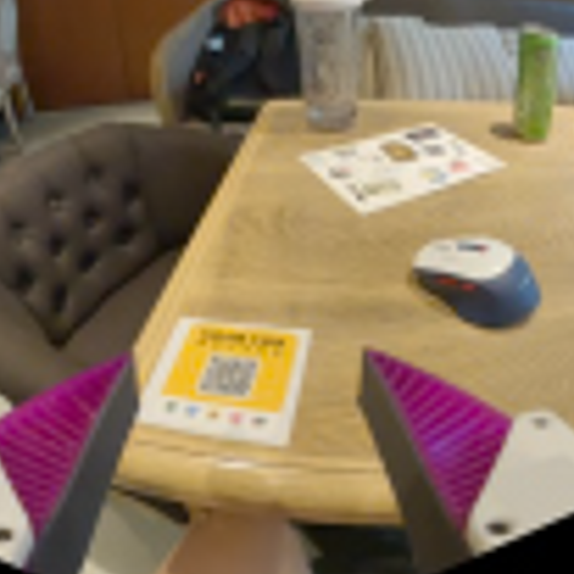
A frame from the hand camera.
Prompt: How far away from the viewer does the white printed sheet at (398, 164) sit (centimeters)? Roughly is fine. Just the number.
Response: 56

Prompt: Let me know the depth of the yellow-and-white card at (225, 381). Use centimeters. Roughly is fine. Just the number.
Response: 33

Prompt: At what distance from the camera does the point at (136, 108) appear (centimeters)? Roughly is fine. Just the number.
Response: 304

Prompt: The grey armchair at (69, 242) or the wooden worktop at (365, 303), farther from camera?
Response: grey armchair

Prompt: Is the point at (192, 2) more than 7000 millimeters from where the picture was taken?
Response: Nope

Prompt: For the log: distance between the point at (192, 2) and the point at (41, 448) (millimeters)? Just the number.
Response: 3302

